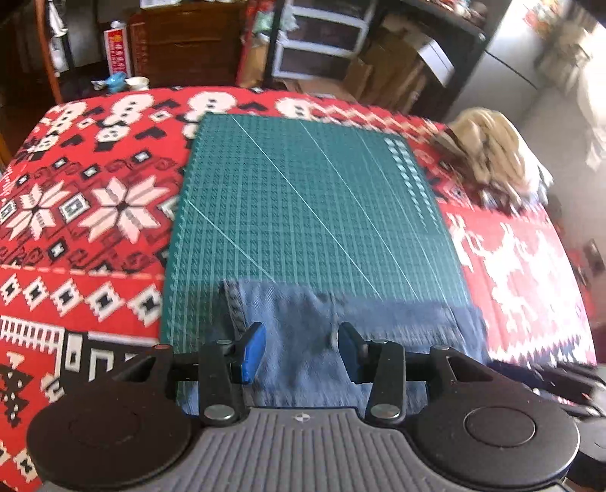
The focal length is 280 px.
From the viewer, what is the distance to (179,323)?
20.1cm

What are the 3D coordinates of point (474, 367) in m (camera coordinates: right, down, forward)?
(0.057, 0.035, 0.077)

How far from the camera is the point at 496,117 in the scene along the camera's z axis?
0.335 m

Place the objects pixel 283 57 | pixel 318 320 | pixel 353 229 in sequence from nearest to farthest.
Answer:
pixel 318 320
pixel 353 229
pixel 283 57

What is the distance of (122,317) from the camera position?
19.3 centimetres

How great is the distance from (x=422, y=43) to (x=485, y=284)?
1305 mm

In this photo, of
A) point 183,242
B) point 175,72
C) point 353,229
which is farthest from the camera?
point 175,72

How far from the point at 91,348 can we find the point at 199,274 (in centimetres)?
11.6

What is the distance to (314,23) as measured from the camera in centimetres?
108.5

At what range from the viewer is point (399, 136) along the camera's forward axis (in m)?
0.389

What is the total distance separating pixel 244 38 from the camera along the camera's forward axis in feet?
3.141

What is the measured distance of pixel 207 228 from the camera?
0.807 feet

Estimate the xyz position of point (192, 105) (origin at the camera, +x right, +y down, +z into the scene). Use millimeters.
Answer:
(-160, -229, 337)

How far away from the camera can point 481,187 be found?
0.358m

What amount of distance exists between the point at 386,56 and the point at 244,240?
1453mm

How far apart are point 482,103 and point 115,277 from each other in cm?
169.7

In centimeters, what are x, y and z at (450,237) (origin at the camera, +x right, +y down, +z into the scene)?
(17.8, -3.2, 30.6)

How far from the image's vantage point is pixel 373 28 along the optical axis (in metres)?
1.091

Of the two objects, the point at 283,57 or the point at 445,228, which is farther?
the point at 283,57

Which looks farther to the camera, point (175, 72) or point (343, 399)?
point (175, 72)

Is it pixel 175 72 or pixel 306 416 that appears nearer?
pixel 306 416

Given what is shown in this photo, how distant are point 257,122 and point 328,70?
1.401 metres

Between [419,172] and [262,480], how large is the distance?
0.393 m
